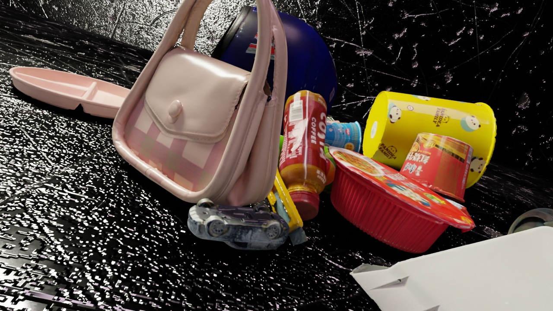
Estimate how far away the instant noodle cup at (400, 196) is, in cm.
50.1
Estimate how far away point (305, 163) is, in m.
0.46
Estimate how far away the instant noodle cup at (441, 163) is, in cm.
79.4
